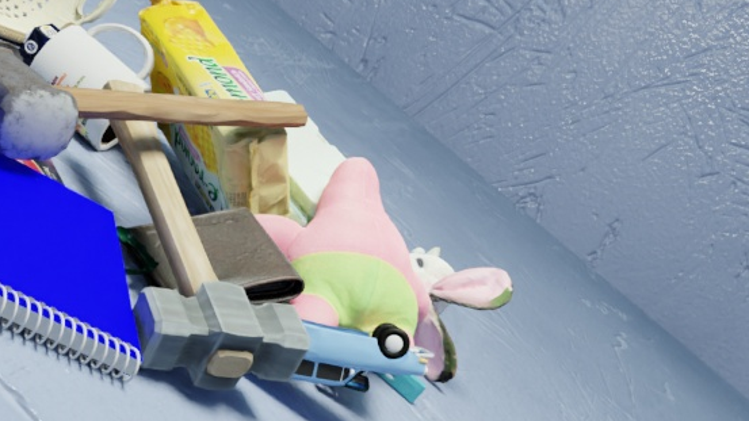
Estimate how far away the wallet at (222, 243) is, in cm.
97.3
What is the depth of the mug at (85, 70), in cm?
113.3
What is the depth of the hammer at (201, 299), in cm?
92.7
